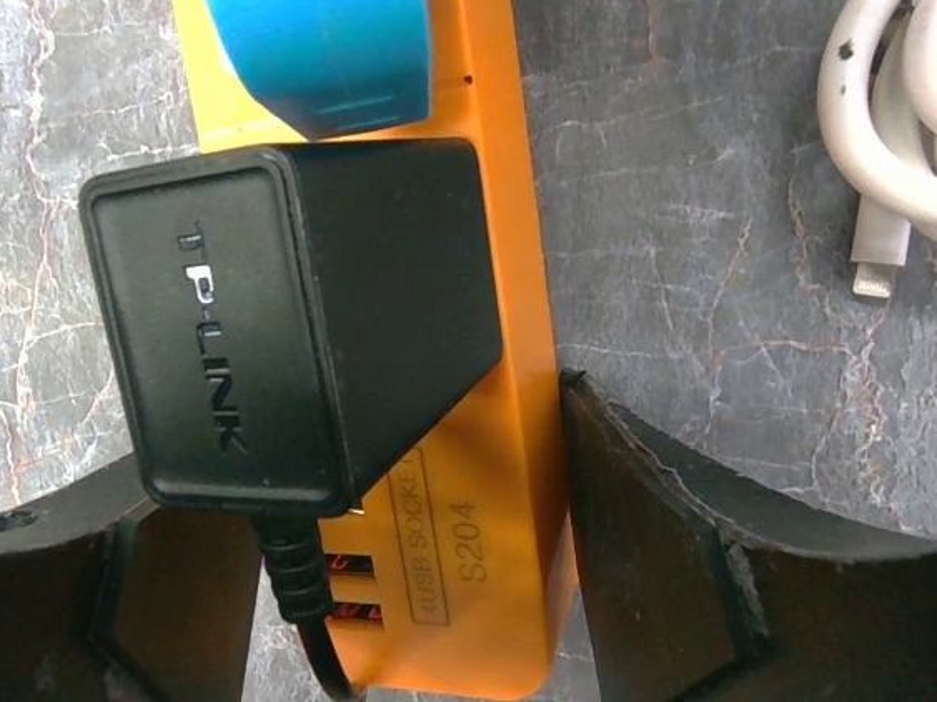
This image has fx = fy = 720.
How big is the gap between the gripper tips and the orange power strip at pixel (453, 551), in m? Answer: About 0.040 metres.
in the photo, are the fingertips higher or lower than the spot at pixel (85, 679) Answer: Higher.
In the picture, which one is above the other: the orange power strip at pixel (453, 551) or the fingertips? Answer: The fingertips.
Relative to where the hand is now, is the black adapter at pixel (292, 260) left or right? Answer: Left.
